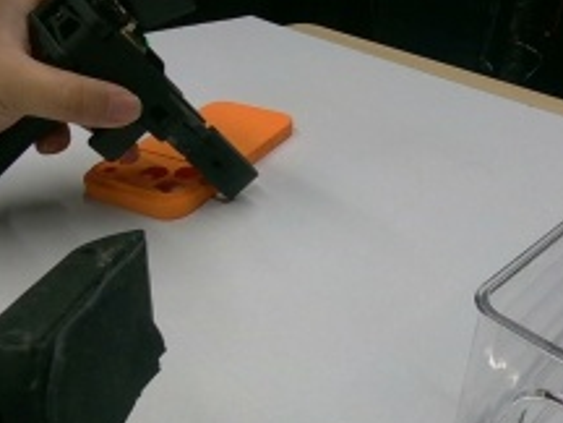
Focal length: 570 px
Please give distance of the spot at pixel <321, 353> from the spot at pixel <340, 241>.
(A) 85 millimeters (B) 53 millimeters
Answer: A
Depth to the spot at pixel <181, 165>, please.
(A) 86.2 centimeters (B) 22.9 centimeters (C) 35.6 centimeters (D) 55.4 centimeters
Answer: C
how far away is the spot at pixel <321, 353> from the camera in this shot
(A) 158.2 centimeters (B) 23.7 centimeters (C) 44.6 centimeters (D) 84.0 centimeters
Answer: B
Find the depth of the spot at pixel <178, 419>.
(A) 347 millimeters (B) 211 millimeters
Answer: B
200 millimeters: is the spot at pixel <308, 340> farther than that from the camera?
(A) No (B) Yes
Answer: B
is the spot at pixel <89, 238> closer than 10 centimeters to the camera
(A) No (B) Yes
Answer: A
